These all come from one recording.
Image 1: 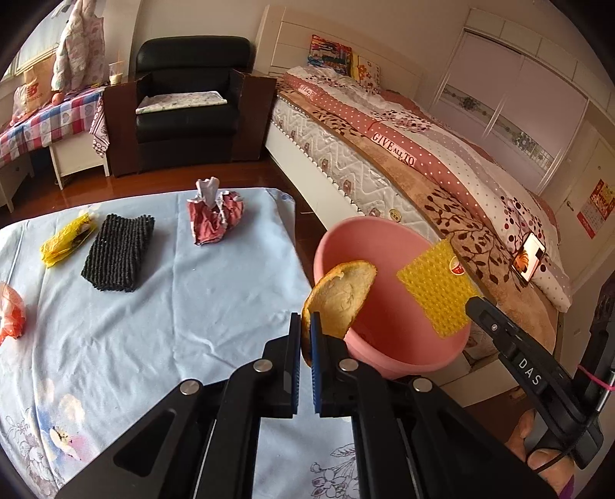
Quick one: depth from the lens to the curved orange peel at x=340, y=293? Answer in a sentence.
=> The curved orange peel at x=340, y=293 is at a depth of 132 mm.
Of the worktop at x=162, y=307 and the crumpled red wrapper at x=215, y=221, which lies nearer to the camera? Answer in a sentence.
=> For the worktop at x=162, y=307 versus the crumpled red wrapper at x=215, y=221, closer to the camera is the worktop.
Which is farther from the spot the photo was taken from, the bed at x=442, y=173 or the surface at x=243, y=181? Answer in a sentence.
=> Of the bed at x=442, y=173 and the surface at x=243, y=181, the one with the larger depth is the surface at x=243, y=181.
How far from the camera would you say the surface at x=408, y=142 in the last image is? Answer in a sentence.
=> Seen from the camera, the surface at x=408, y=142 in the last image lies at a depth of 596 mm.
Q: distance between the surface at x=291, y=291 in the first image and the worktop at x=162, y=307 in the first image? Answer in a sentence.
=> The vector from the surface at x=291, y=291 in the first image to the worktop at x=162, y=307 in the first image has a length of 136 mm.
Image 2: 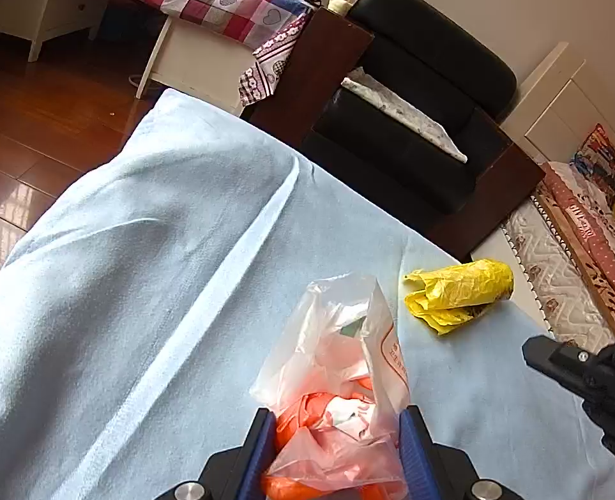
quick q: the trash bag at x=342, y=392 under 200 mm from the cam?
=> Yes
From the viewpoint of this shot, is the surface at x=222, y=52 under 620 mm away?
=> No
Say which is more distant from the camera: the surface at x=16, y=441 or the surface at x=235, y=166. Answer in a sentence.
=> In this photo, of the surface at x=16, y=441 and the surface at x=235, y=166, the more distant one is the surface at x=235, y=166.
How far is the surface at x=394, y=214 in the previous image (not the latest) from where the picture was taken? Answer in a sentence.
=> The z-distance from the camera to the surface at x=394, y=214 in the previous image (not the latest) is 638 mm.
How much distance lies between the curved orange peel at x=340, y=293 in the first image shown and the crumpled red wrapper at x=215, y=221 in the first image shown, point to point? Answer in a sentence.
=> The distance separating the curved orange peel at x=340, y=293 in the first image shown and the crumpled red wrapper at x=215, y=221 in the first image shown is roughly 188 mm.
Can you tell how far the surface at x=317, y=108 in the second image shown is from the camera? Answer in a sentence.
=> The estimated depth of the surface at x=317, y=108 in the second image shown from the camera is 1138 mm.
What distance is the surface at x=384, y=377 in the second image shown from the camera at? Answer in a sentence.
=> In camera coordinates, the surface at x=384, y=377 in the second image shown has a depth of 113 mm.
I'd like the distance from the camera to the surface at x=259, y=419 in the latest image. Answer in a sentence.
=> The image puts the surface at x=259, y=419 in the latest image at a depth of 104 mm.
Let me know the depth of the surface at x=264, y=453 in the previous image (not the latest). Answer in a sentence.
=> In camera coordinates, the surface at x=264, y=453 in the previous image (not the latest) has a depth of 143 mm.
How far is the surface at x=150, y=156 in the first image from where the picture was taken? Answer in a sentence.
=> The surface at x=150, y=156 in the first image lies at roughly 962 mm from the camera.
